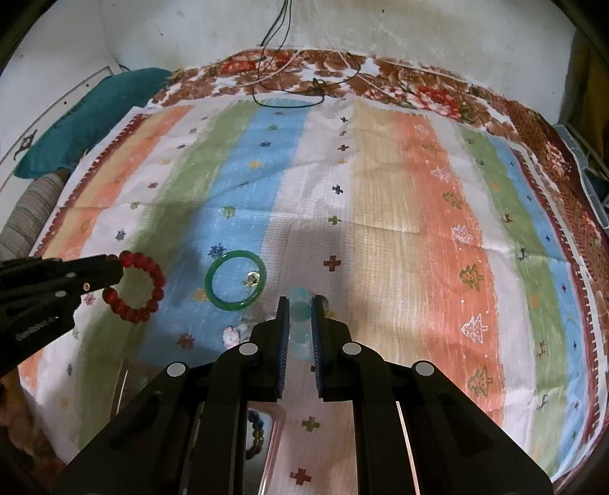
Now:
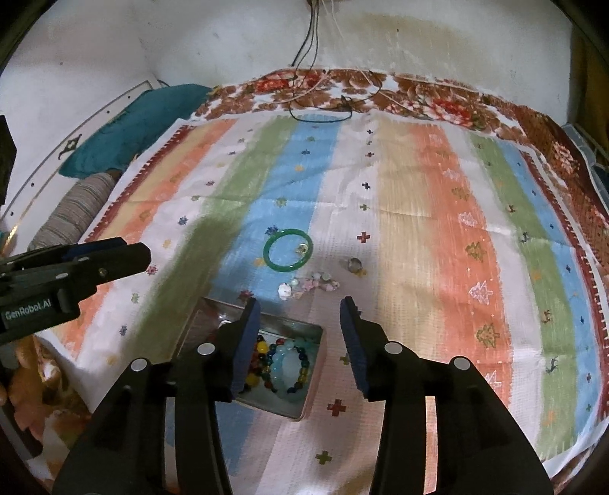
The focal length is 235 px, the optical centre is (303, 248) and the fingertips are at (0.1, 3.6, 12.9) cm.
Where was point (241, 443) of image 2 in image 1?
out of view
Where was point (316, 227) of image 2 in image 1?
[271, 248]
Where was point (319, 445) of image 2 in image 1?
out of view
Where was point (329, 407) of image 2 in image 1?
[292, 475]
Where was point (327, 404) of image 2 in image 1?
[290, 473]
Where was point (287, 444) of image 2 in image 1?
out of view
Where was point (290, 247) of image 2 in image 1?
[238, 275]
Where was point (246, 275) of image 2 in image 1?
[185, 312]
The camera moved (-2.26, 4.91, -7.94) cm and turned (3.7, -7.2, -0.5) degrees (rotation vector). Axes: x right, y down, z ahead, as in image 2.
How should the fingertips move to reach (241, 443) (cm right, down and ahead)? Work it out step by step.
In image 1: out of view, so can't triangulate
Depth by eye ≈ 17.7 cm
Right of the camera ≈ -6.6 cm
Down from the camera ≈ 20.6 cm
From the fingertips = (right, down, depth) − fingertips = (-6.6, 20.6, 17.7) − (0.1, 3.6, 12.9) = (-6.7, 17.0, 4.8) cm
Would the fingertips close on that exact spot? no
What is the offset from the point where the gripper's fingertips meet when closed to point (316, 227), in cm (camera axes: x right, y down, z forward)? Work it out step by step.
In image 1: (271, 248)
Lens distortion: small
With the camera's turn undone = (271, 248) rotated by (-3.7, 7.2, 0.5) degrees = (301, 263)
Parallax in y = 263 − 227 = 36 px
Pixels from centre = 263 − 248 = 15 px
Depth = (focal length × move down − pixels from centre × move ahead) ÷ parallax = (235 × 4.91 − 15 × (-7.94)) ÷ 36 = (1153.85 − (-119.1)) ÷ 36 = 1272.95 ÷ 36 = 35.4 cm
Right of the camera = (x − centre x) × depth ÷ focal length = (316 − 303) × 35.4 ÷ 235 = 2.0 cm
Down from the camera = (y − centre y) × depth ÷ focal length = (227 − 248) × 35.4 ÷ 235 = -3.2 cm
From the fingertips = (right, down, depth) − fingertips = (2.0, -3.2, 35.4) − (0.1, 3.6, 12.9) = (1.9, -6.8, 22.5) cm
Would the fingertips close on that exact spot? no
